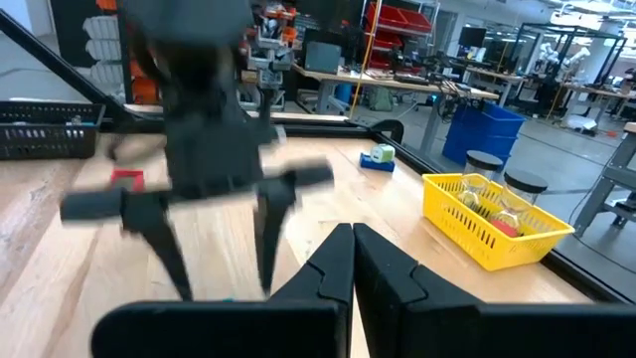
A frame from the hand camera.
What is the distance between the surface at <446, 81> and the surface at <298, 149>, measured point to point, in cm? Answer in a sentence.
Answer:
That's roughly 246.6 centimetres.
What's the camera depth reading for the surface at <145, 16>, in cm? Answer in a sentence.
Answer:
It's about 15.8 centimetres away.
How far does the surface at <145, 16> sit from the surface at <485, 41>, in cm? Tell me briefly.
Answer:
Just about 537.6 centimetres.
